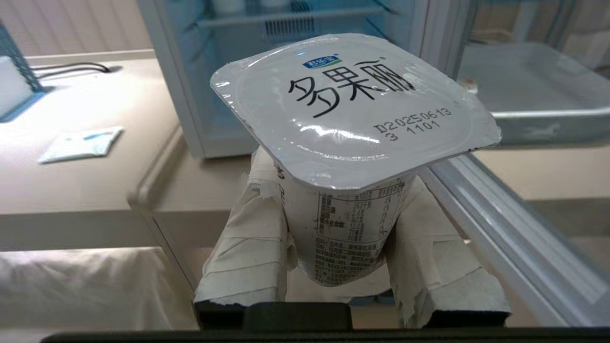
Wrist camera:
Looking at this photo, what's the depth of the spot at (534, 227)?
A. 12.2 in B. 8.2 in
A.
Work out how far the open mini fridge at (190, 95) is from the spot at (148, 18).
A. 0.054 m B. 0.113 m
B.
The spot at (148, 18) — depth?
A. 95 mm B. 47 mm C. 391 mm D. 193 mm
C.
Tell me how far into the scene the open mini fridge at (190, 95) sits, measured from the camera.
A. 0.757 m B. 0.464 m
B.
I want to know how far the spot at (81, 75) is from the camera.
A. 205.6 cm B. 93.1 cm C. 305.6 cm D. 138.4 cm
B.
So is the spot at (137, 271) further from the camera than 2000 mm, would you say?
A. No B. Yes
A.
